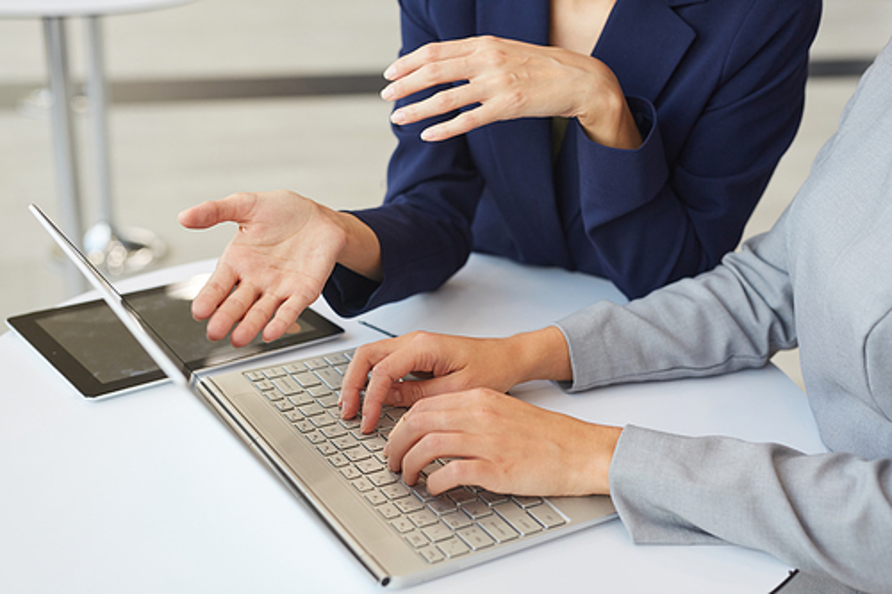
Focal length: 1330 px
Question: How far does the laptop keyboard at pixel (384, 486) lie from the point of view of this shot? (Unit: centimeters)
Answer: 88.6 cm

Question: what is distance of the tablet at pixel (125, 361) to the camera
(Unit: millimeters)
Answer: 1034 mm

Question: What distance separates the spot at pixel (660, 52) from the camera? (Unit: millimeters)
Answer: 1190 mm

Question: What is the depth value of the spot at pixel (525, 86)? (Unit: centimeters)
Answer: 104.2 cm

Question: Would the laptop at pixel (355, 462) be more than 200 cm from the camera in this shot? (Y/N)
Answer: N

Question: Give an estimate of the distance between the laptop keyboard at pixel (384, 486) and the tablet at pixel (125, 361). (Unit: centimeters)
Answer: 26.7 cm

